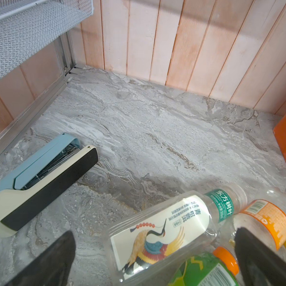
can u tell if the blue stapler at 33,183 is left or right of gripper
left

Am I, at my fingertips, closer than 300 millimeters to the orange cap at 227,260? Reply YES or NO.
YES

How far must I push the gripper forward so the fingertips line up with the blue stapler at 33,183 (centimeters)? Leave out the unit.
11.1

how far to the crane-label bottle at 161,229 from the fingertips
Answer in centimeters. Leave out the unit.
9.1

